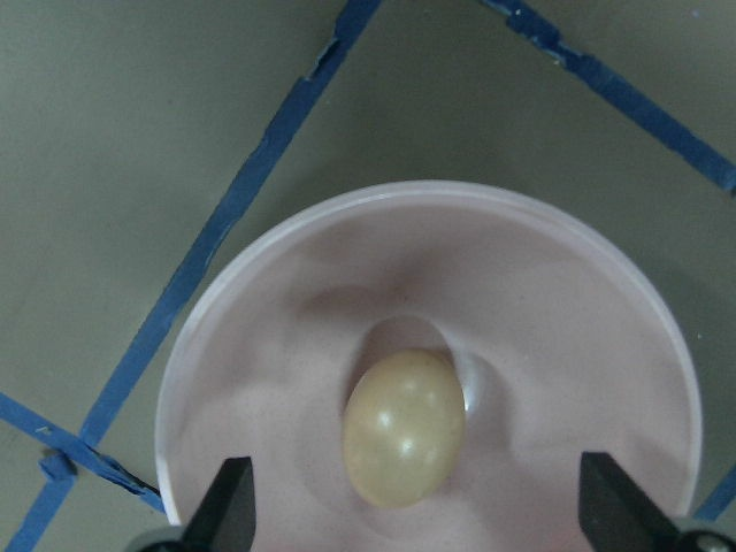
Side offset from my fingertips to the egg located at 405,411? 0.1 cm to the left
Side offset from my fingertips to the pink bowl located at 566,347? 5.4 cm to the right
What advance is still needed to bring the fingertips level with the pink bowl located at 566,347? 2.4 cm
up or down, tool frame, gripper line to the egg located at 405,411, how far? 1.1 cm up
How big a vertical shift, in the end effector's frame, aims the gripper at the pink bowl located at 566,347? 3.1 cm up
